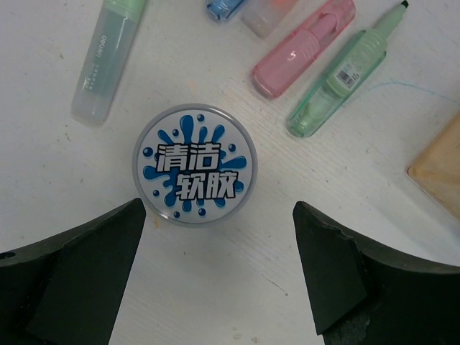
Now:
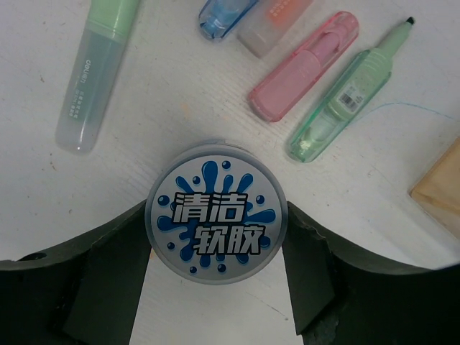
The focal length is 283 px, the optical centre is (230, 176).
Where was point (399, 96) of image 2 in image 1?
[395, 76]
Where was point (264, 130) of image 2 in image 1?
[265, 106]
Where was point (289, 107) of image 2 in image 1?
[289, 83]
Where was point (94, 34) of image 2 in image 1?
[110, 12]
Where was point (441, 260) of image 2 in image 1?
[440, 239]
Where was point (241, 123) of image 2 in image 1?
[244, 99]
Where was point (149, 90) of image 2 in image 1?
[158, 67]
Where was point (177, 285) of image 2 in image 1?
[181, 256]
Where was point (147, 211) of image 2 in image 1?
moved
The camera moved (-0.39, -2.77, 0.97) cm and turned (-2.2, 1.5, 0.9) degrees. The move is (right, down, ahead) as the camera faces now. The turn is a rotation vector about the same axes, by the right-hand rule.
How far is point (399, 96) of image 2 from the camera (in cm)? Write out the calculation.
Match in image 1: (395, 76)
Lens distortion: small
Corrected for the turn = (395, 76) rotated by (2.2, -1.5, -0.9) degrees = (386, 63)
Shift in y = 63 - 96 = -33 px
Pixels from centre = 63 - 176 = -113 px
Depth = (focal length · move down - pixels from centre · move ahead) / shift = (283 · (-2.77) - (-113) · 0.97) / (-33) = (-783.91 - (-109.61)) / (-33) = -674.3 / (-33) = 20.4 cm
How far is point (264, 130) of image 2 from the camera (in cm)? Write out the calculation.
Match in image 1: (265, 106)
Lens distortion: small
Corrected for the turn = (265, 106) rotated by (2.2, -1.5, -0.9) degrees = (257, 94)
Shift in y = 94 - 130 = -36 px
Pixels from centre = 94 - 176 = -82 px
Depth = (focal length · move down - pixels from centre · move ahead) / shift = (283 · (-2.77) - (-82) · 0.97) / (-36) = (-783.91 - (-79.54)) / (-36) = -704.37 / (-36) = 19.6 cm
